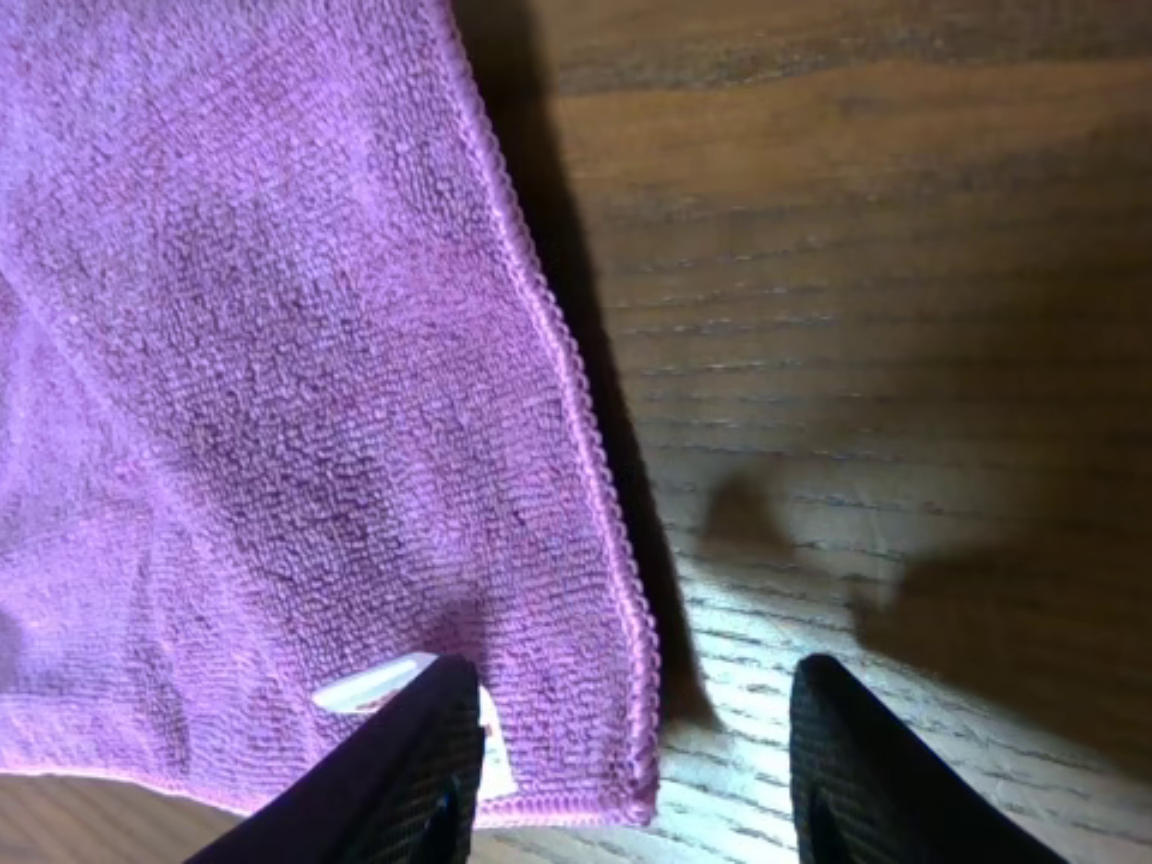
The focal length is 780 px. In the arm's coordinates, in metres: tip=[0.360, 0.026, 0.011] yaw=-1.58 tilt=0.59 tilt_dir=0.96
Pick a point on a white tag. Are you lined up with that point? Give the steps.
White tag: at (356, 694)
Spot straight below the gripper: (708, 646)
Error right in the picture ≈ -0.057 m
Error up in the picture ≈ -0.015 m
Picture right, in the arm's axes = (cos(yaw), sin(yaw)) = (cos(-1.58), sin(-1.58)) = (-0.009, -1.000)
Picture up, in the arm's axes = (-sin(yaw), cos(yaw)) = (1.000, -0.009)
Move = error right * picture right + error up * picture up = -0.057 * (-0.009, -1.000) + (-0.015) * (1.000, -0.009) = (-0.014, 0.057) m
New position = tip + move = (0.360, 0.026) + (-0.014, 0.057) = (0.346, 0.083) m
Length of the move = sqrt((-0.014)^2 + 0.057^2) = 0.059 m
Lined up (within 0.02 m)? 0.059 >= 0.02, so no
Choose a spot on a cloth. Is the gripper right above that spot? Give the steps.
Cloth: at (243, 457)
Spot straight below the gripper: (708, 646)
Error right in the picture ≈ -0.078 m
Error up in the picture ≈ 0.025 m
Picture right, in the arm's axes = (cos(yaw), sin(yaw)) = (cos(-1.58), sin(-1.58)) = (-0.009, -1.000)
Picture up, in the arm's axes = (-sin(yaw), cos(yaw)) = (1.000, -0.009)
Move = error right * picture right + error up * picture up = -0.078 * (-0.009, -1.000) + 0.025 * (1.000, -0.009) = (0.026, 0.078) m
New position = tip + move = (0.360, 0.026) + (0.026, 0.078) = (0.386, 0.104) m
Length of the move = sqrt(0.026^2 + 0.078^2) = 0.082 m
Lined up (within 0.02 m)? 0.082 >= 0.02, so no
